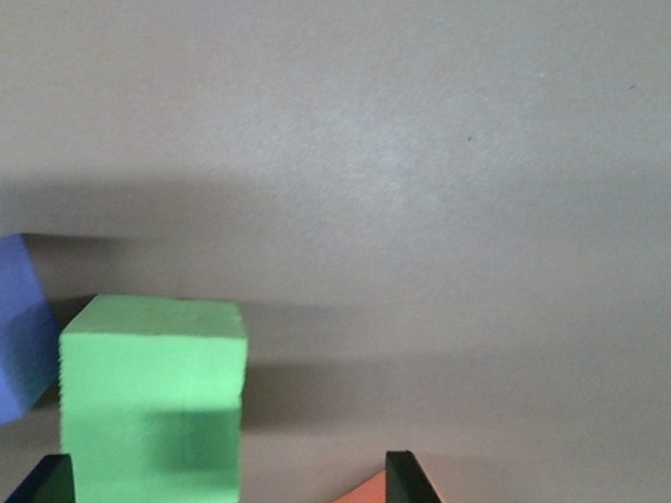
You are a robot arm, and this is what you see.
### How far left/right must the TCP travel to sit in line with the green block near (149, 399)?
Left by 2.7 centimetres.

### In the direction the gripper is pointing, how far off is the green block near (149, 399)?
About 1.0 centimetres.

